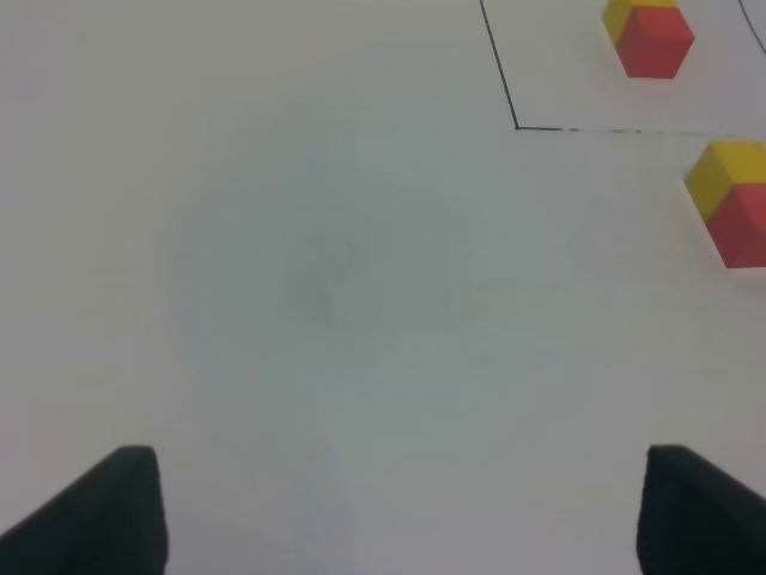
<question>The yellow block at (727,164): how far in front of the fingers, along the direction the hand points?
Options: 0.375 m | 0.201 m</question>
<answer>0.375 m</answer>
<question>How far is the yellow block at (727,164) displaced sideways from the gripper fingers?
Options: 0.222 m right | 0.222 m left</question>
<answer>0.222 m right</answer>
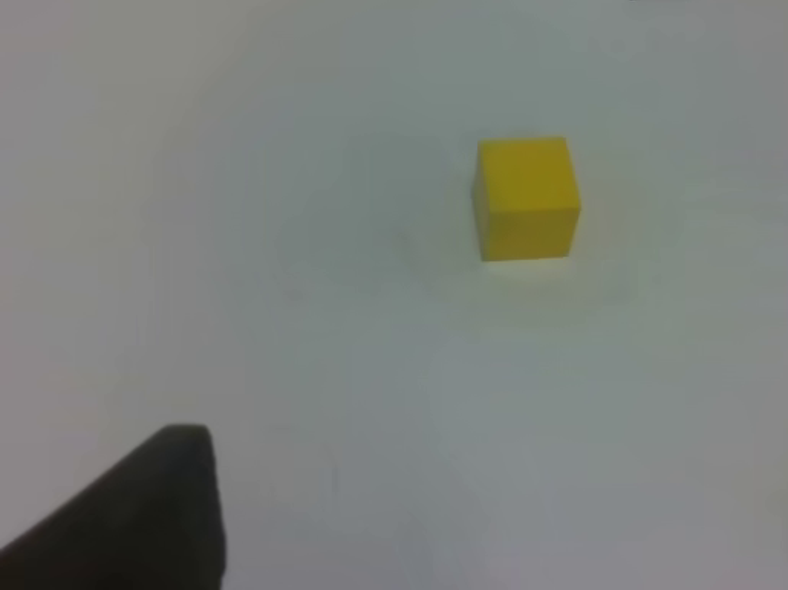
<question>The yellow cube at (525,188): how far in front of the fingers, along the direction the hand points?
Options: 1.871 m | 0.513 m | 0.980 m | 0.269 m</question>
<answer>0.269 m</answer>
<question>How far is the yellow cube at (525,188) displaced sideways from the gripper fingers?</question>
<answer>0.010 m right</answer>
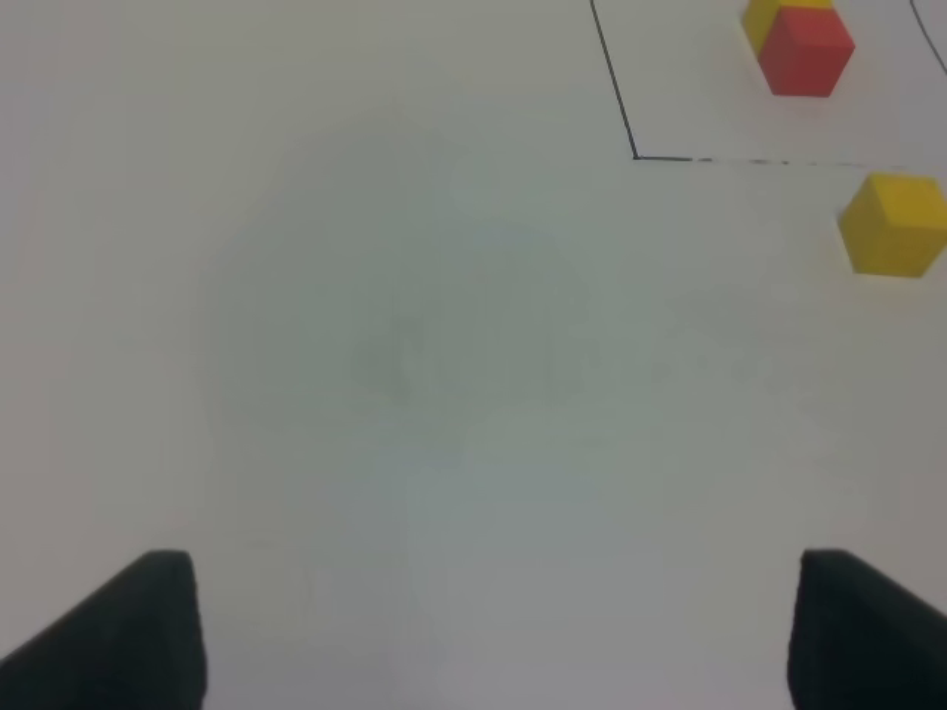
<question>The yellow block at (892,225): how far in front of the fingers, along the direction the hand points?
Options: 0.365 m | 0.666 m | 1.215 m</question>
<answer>0.365 m</answer>
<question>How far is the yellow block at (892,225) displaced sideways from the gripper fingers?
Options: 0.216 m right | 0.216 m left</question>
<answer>0.216 m right</answer>
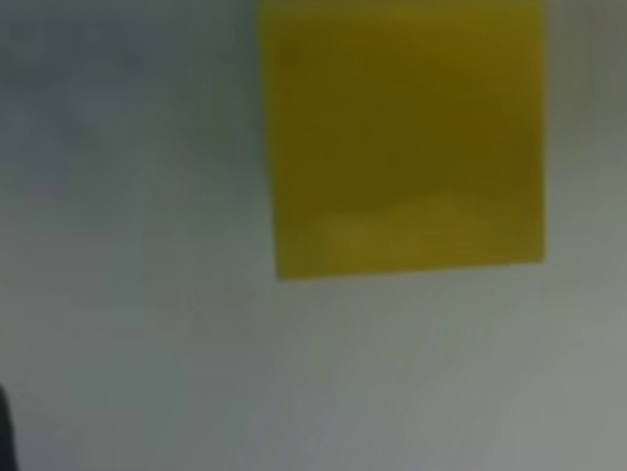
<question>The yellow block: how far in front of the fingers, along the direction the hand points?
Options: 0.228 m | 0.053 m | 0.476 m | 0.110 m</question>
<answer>0.053 m</answer>
